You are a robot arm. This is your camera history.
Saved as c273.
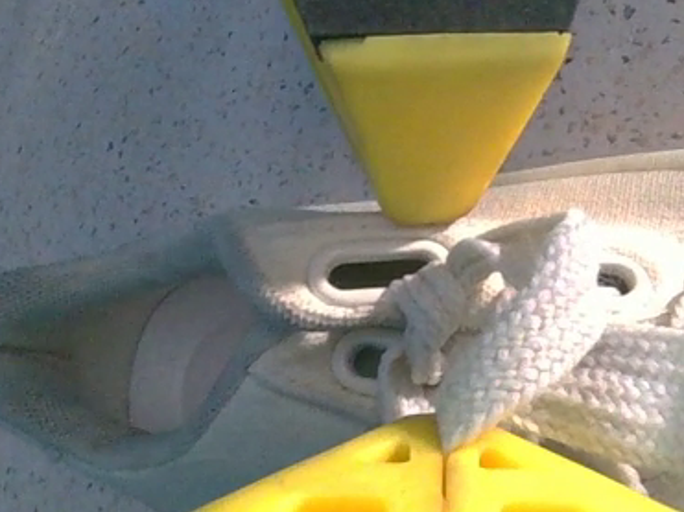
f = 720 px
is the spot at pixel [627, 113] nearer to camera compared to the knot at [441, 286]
no
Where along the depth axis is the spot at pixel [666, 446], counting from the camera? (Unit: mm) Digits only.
88
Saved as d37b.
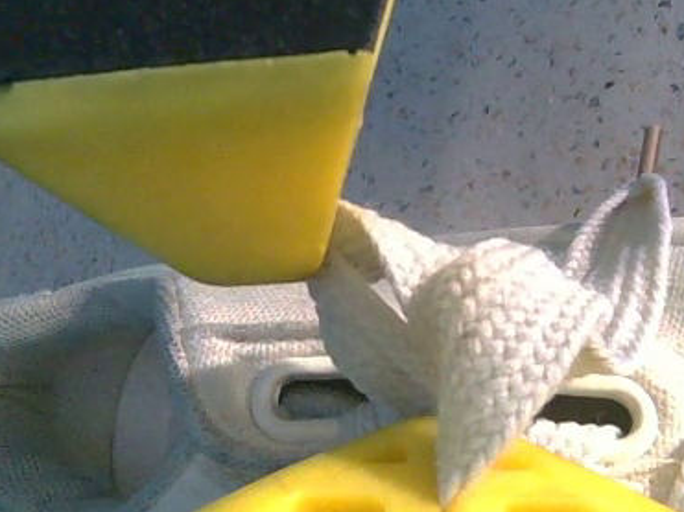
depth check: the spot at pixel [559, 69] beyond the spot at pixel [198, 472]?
yes
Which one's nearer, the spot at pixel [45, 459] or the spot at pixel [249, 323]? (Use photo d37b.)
spot at pixel [249, 323]
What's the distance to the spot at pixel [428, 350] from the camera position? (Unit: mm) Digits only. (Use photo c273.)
110
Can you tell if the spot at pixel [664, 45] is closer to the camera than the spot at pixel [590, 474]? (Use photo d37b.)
no
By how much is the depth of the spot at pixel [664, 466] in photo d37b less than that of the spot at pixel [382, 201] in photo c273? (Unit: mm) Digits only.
30
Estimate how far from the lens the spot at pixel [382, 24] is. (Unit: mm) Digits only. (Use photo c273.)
87
